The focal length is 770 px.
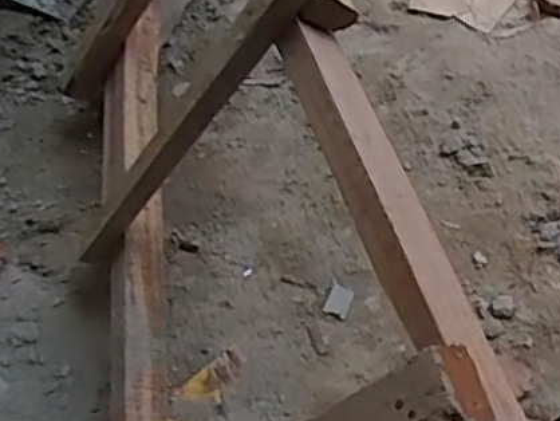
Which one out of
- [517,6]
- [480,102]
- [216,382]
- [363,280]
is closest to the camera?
[216,382]

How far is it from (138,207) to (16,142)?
0.376 metres

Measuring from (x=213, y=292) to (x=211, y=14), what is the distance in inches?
23.73

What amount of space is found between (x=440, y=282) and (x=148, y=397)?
475mm

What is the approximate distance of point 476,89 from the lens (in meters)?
1.356

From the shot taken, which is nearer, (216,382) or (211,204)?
(216,382)

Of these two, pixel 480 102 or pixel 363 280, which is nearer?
pixel 363 280

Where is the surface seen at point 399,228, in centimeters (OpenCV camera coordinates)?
(9.8, 1.5, 62.6)

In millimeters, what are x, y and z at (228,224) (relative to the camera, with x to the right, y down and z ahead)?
(-76, 22, 1178)

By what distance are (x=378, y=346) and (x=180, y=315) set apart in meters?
0.278

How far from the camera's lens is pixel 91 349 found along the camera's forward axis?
1.058 m

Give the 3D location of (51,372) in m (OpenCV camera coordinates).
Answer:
(-0.298, 0.213, 1.042)

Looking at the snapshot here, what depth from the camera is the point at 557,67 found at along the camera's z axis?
4.557ft

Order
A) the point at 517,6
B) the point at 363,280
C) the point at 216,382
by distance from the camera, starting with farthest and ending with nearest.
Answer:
the point at 517,6, the point at 363,280, the point at 216,382

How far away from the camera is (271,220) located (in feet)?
3.873

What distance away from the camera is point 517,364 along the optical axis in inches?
40.82

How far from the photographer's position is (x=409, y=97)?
1347 millimetres

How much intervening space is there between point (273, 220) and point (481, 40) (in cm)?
57.0

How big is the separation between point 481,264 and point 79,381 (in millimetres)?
591

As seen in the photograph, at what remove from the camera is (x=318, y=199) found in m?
1.205

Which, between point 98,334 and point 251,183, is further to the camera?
point 251,183

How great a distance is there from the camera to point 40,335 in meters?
1.069

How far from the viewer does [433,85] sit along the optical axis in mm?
1370
